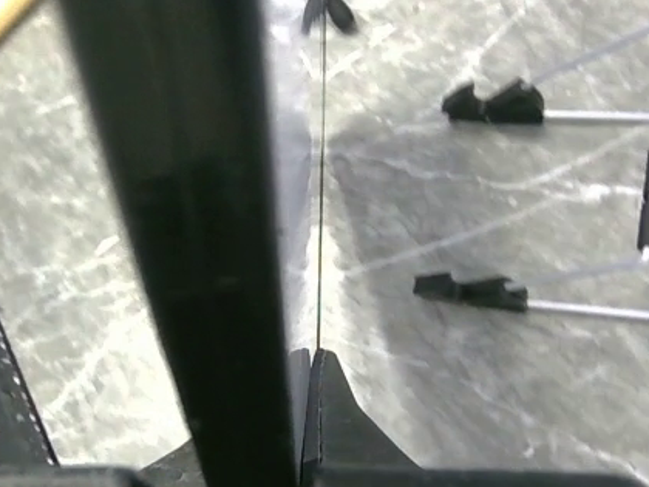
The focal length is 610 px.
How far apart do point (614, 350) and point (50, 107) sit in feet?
1.829

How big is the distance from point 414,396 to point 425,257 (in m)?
0.101

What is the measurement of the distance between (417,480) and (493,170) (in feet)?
1.450

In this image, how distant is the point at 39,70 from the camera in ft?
2.134

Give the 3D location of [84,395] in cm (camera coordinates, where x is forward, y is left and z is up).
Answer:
(46.6, 18.8, -11.8)

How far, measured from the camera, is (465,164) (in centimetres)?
46.2

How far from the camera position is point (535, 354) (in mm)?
388

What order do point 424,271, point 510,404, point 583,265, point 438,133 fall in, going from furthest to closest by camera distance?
point 438,133, point 424,271, point 583,265, point 510,404

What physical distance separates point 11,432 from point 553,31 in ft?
1.751

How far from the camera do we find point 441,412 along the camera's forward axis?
1.274ft

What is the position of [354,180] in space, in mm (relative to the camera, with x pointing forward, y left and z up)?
(484, -24, 49)

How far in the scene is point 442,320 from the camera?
41.5 centimetres

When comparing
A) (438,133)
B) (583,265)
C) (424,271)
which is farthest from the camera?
(438,133)

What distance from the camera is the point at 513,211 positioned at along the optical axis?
0.436m

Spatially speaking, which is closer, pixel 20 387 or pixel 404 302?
pixel 404 302

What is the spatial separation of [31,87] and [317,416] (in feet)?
2.134

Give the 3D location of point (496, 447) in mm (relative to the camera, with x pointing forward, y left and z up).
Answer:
(370, -108, -127)

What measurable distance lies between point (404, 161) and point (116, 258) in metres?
0.253

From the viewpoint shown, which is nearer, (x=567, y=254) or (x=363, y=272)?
(x=567, y=254)

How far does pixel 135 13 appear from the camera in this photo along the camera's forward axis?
4.1 centimetres

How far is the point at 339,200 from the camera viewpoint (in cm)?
48.0

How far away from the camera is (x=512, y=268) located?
418mm

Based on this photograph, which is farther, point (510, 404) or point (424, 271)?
point (424, 271)
